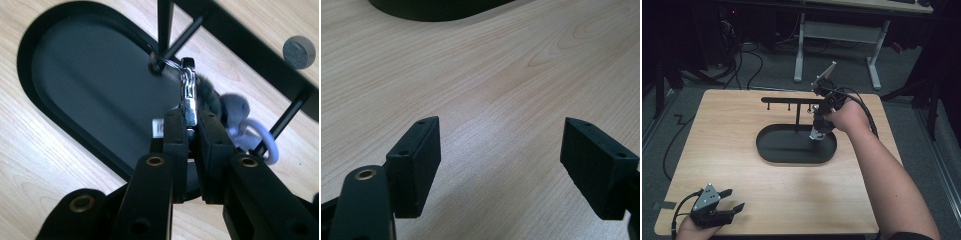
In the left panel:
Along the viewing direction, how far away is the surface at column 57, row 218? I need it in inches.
Around 2.1 inches.
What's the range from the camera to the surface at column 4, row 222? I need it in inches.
Around 11.1 inches.
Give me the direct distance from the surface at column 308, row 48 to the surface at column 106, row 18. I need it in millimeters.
Around 291 millimeters.
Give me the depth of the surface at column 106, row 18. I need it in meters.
Around 0.300 meters.
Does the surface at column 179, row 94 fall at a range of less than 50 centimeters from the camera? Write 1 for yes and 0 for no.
1
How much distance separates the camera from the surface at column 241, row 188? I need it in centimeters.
Around 6.2 centimeters.
